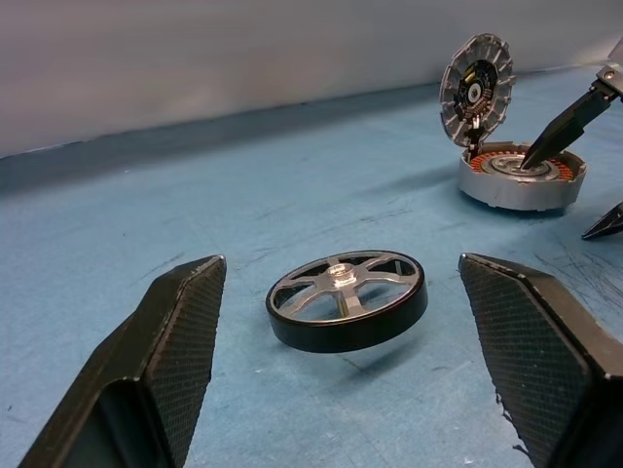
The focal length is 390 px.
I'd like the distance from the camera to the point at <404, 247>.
~27.6 cm.

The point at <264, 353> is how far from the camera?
~19.8 cm.

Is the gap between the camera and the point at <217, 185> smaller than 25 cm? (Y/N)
N.

